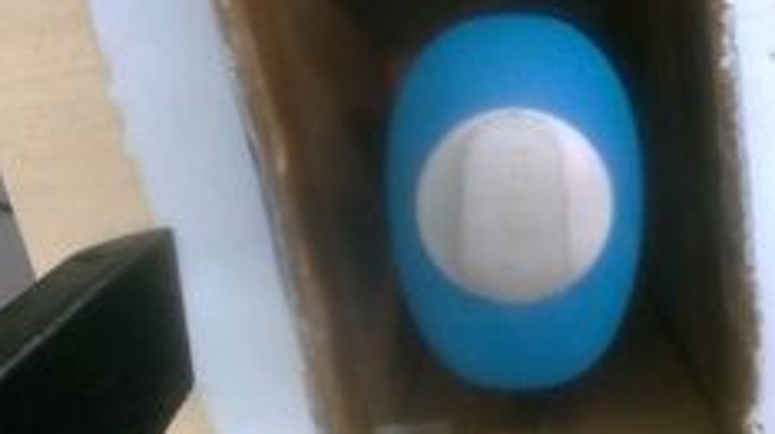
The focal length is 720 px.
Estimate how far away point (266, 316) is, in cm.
34.8
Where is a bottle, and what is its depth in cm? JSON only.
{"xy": [518, 220], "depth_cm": 11.8}
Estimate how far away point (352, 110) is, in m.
0.229
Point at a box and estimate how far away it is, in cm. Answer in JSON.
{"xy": [707, 91], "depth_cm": 14.4}
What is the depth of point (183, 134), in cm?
33.3
